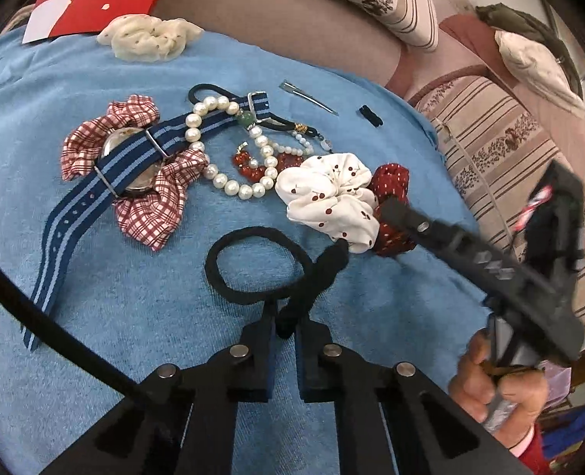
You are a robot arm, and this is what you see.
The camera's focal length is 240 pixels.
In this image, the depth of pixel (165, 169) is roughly 4 inches.
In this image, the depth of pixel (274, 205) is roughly 6 inches.
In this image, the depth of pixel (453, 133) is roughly 18 inches.
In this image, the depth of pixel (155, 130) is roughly 4 inches.
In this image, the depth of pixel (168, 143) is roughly 4 inches.
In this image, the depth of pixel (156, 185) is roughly 4 inches.
